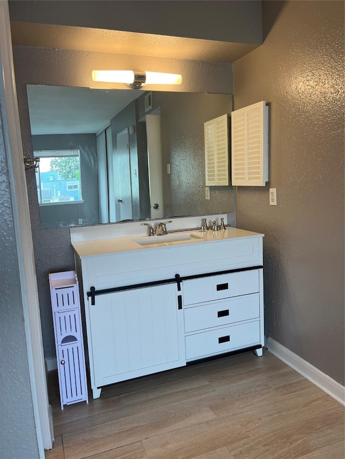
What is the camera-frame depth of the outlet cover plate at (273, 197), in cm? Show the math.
Opposite edges: (272, 188), (273, 205)
Actual size across the line of sight ≈ 11.5 cm
Size in the image = √((273 - 272)² + (205 - 188)²) = 17 px
Focal length ≈ 360 px
Distance = focal length · actual size / size in the image = 360 · 11.5 / 17 = 243.5 cm
